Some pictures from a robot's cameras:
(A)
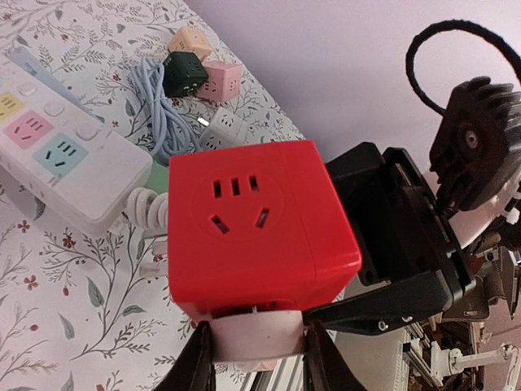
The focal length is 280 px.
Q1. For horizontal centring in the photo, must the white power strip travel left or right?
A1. right

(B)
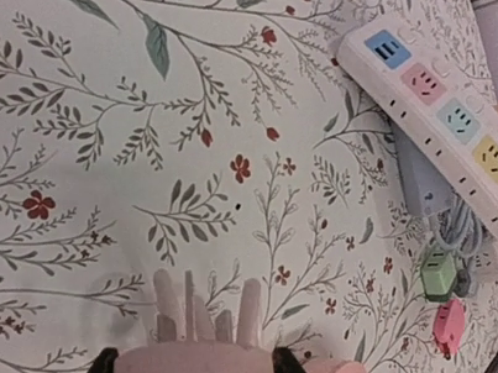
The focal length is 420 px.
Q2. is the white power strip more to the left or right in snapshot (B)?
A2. right

